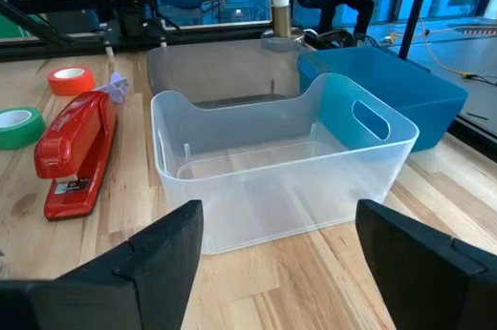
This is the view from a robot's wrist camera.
1. In a vertically flipped version of this photo, is the stapler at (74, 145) on the right or left?
left
2. To push the stapler aside, should the gripper travel along the left or right part of the frame?
left
3. Are both of these false from the camera's view: 'the green tape roll is left of the gripper' and 'the gripper is right of the green tape roll'?
no
